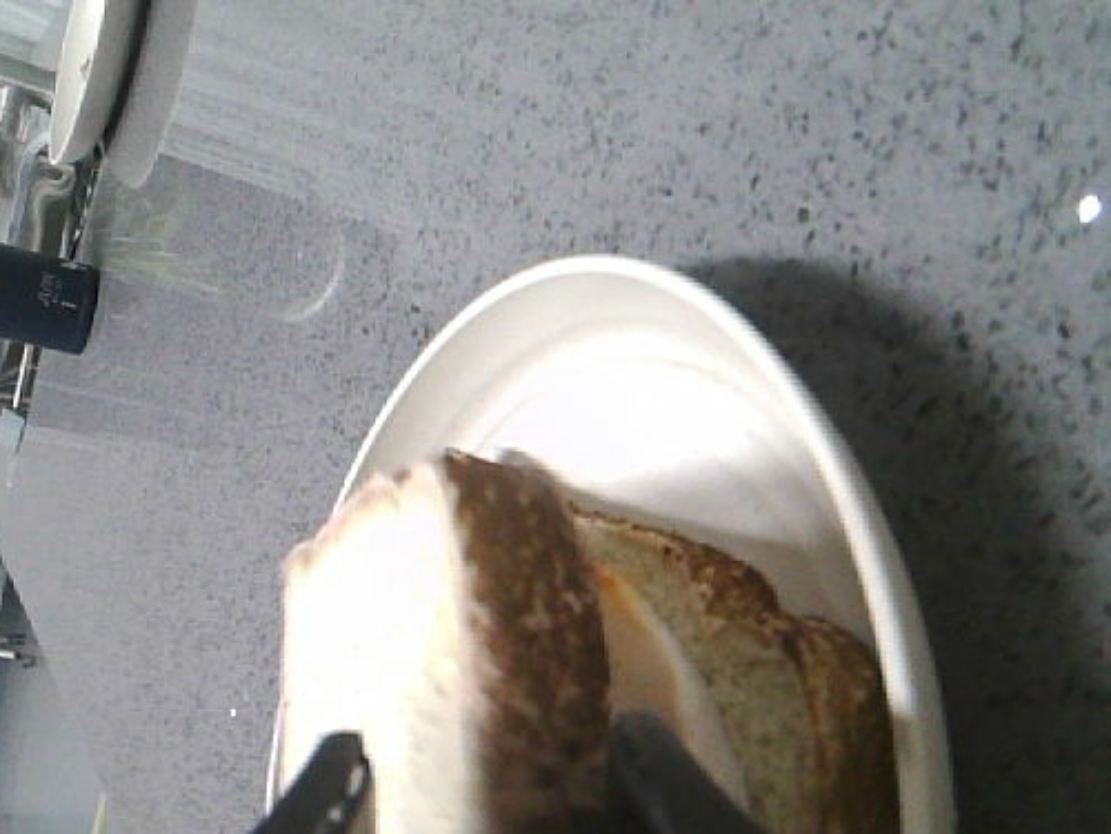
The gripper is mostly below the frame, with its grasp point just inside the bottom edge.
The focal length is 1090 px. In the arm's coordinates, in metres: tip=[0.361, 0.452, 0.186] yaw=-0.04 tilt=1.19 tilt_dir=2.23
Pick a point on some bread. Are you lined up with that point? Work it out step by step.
Bread: at (792, 683)
Spot straight below the gripper: (505, 808)
Gap right in the picture ≈ -0.003 m
Gap up in the picture ≈ 0.021 m
Picture right, in the arm's axes = (cos(yaw), sin(yaw)) = (cos(-0.04), sin(-0.04)) = (0.999, -0.040)
Picture up, in the arm's axes = (-sin(yaw), cos(yaw)) = (0.040, 0.999)
Move = gap right * picture right + gap up * picture up = -0.003 * (0.999, -0.040) + 0.021 * (0.040, 0.999) = (-0.002, 0.021) m
New position = tip + move = (0.361, 0.452) + (-0.002, 0.021) = (0.359, 0.473) m
Distance to move = sqrt((-0.002)^2 + 0.021^2) = 0.021 m
Lined up (within 0.02 m)? 0.021 >= 0.02, so no
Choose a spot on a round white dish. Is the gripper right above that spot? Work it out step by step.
Round white dish: at (609, 368)
Spot straight below the gripper: (505, 808)
Gap right in the picture ≈ -0.045 m (measured parallel to the ground, though from here the point appears right of the landing spot)
Gap up in the picture ≈ 0.096 m
Picture right, in the arm's axes = (cos(yaw), sin(yaw)) = (cos(-0.04), sin(-0.04)) = (0.999, -0.040)
Picture up, in the arm's axes = (-sin(yaw), cos(yaw)) = (0.040, 0.999)
Move = gap right * picture right + gap up * picture up = -0.045 * (0.999, -0.040) + 0.096 * (0.040, 0.999) = (-0.041, 0.098) m
New position = tip + move = (0.361, 0.452) + (-0.041, 0.098) = (0.320, 0.550) m
Distance to move = sqrt((-0.041)^2 + 0.098^2) = 0.106 m
Lined up (within 0.02 m)? 0.106 >= 0.02, so no
